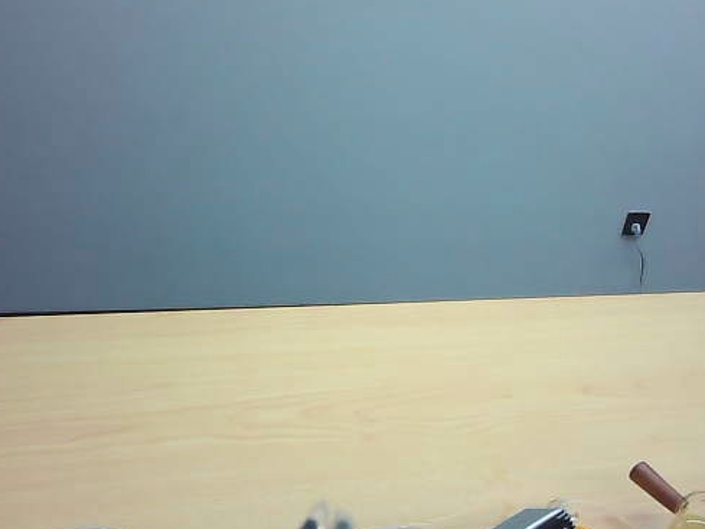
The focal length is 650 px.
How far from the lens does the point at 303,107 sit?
1.854 metres

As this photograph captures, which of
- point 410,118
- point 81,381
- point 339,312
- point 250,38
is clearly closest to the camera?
point 81,381

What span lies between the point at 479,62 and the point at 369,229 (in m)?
0.597

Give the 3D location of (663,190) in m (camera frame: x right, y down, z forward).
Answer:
(1.099, -0.260, 2.274)

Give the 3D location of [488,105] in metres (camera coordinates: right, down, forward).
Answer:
(0.409, -0.479, 1.974)

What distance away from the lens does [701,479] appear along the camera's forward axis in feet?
1.932

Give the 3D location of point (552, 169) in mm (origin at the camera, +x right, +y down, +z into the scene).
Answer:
(658, -313, 2131)

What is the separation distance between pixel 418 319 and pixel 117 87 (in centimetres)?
126.4

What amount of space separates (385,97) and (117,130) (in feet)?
2.403

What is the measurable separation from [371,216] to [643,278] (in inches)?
44.93

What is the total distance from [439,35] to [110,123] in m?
0.915

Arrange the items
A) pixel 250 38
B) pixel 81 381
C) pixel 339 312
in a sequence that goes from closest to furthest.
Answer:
1. pixel 81 381
2. pixel 339 312
3. pixel 250 38

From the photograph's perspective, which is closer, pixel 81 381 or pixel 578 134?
pixel 81 381

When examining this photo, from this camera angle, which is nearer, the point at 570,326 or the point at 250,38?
the point at 570,326

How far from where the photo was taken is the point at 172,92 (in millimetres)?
1759

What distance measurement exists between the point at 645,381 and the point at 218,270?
1.514 metres

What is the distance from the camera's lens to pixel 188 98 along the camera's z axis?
1.776 metres

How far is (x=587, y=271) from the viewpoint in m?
2.375

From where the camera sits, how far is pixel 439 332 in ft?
2.532

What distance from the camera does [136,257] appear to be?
1958mm

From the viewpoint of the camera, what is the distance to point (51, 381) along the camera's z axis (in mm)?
629

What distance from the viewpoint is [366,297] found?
7.267 feet

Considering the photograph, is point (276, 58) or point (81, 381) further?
point (276, 58)
